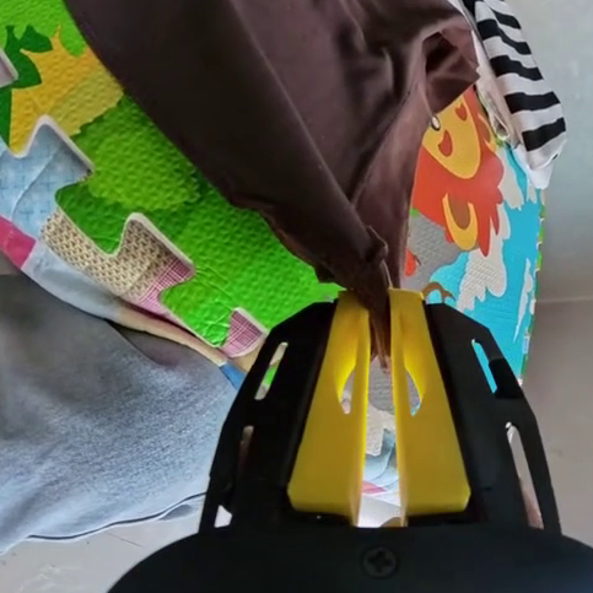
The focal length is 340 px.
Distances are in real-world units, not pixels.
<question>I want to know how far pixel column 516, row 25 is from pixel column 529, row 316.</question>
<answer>Roughly 73.8cm.</answer>
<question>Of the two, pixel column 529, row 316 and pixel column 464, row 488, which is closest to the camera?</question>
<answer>Pixel column 464, row 488.</answer>
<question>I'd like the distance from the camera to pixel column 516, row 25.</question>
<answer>Roughly 58.1cm.</answer>
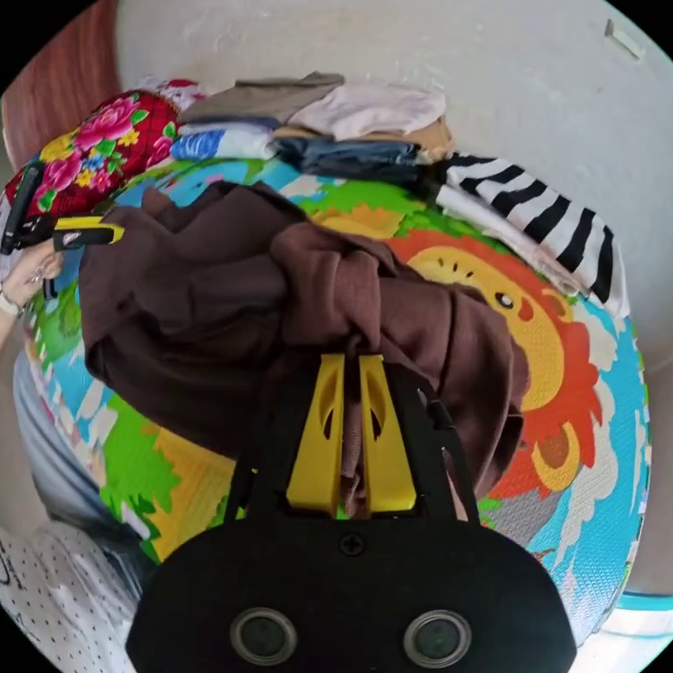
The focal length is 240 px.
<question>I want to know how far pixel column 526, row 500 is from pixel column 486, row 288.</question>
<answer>Roughly 29.5cm.</answer>
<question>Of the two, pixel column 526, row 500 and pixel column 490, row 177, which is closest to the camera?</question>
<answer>Pixel column 526, row 500.</answer>
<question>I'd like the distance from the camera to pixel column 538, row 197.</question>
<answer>Roughly 39.1cm.</answer>
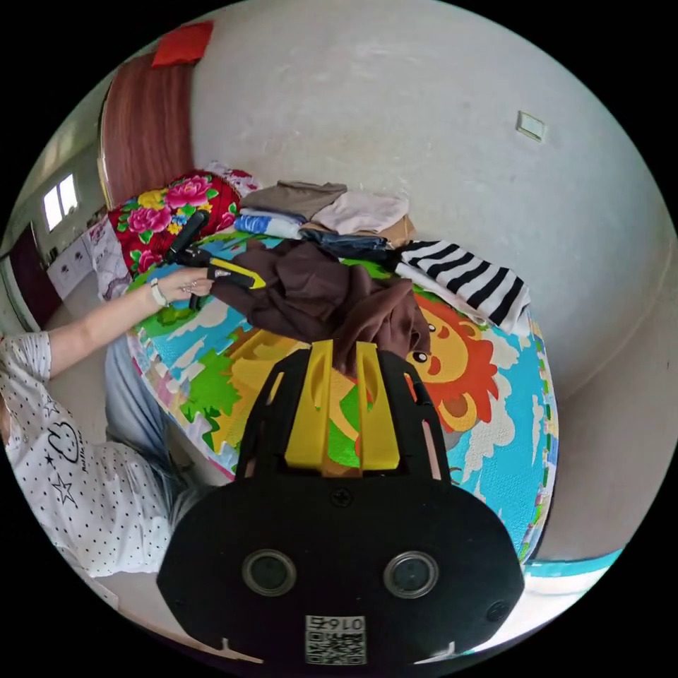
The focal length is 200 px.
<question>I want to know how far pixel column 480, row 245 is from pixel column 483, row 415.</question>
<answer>Roughly 80.7cm.</answer>
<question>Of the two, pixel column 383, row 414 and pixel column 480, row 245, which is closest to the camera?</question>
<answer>Pixel column 383, row 414.</answer>
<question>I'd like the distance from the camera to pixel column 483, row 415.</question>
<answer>Roughly 33.5cm.</answer>
